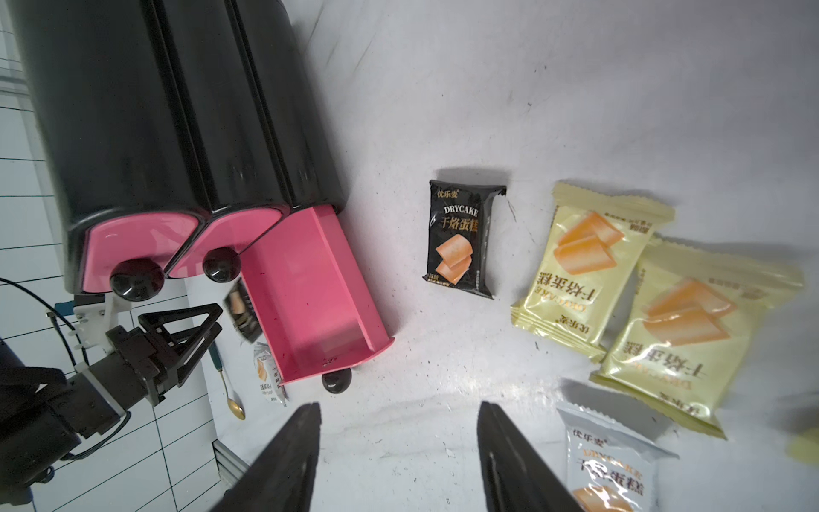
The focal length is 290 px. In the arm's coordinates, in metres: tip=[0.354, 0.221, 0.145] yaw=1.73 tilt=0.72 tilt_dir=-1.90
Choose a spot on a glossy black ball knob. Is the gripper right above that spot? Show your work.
Glossy black ball knob: pixel (137, 278)
Going straight down, the gripper lands at: (512, 319)
Error right in the image ≈ -0.223 m
Error up in the image ≈ 0.018 m
Image right, in the arm's axes = (cos(yaw), sin(yaw)) = (cos(1.73), sin(1.73)) = (-0.159, 0.987)
Image up, in the arm's axes = (-sin(yaw), cos(yaw)) = (-0.987, -0.159)
Move = error right × image right + error up × image up = -0.223 × (-0.159, 0.987) + 0.018 × (-0.987, -0.159) = (0.018, -0.223) m
New position = tip + move = (0.354, 0.221) + (0.018, -0.223) = (0.372, -0.002) m
Distance to move = √(0.018² + (-0.223)²) = 0.224 m
Lined up (within 0.02 m)? 0.224 ≥ 0.02, so no
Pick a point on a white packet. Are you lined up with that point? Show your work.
White packet: pixel (612, 457)
Going straight down, the gripper lands at: (512, 319)
Error right in the image ≈ 0.059 m
Error up in the image ≈ -0.070 m
Image right, in the arm's axes = (cos(yaw), sin(yaw)) = (cos(1.73), sin(1.73)) = (-0.159, 0.987)
Image up, in the arm's axes = (-sin(yaw), cos(yaw)) = (-0.987, -0.159)
Move = error right × image right + error up × image up = 0.059 × (-0.159, 0.987) + (-0.070) × (-0.987, -0.159) = (0.060, 0.069) m
New position = tip + move = (0.354, 0.221) + (0.060, 0.069) = (0.414, 0.290) m
Distance to move = √(0.060² + 0.069²) = 0.091 m
Lined up (within 0.02 m)? 0.091 ≥ 0.02, so no
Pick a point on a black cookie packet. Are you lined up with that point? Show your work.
Black cookie packet: pixel (459, 203)
Going straight down, the gripper lands at: (512, 319)
Error right in the image ≈ -0.037 m
Error up in the image ≈ 0.070 m
Image right, in the arm's axes = (cos(yaw), sin(yaw)) = (cos(1.73), sin(1.73)) = (-0.159, 0.987)
Image up, in the arm's axes = (-sin(yaw), cos(yaw)) = (-0.987, -0.159)
Move = error right × image right + error up × image up = -0.037 × (-0.159, 0.987) + 0.070 × (-0.987, -0.159) = (-0.063, -0.048) m
New position = tip + move = (0.354, 0.221) + (-0.063, -0.048) = (0.291, 0.173) m
Distance to move = √((-0.063)² + (-0.048)²) = 0.079 m
Lined up (within 0.02 m)? 0.079 ≥ 0.02, so no
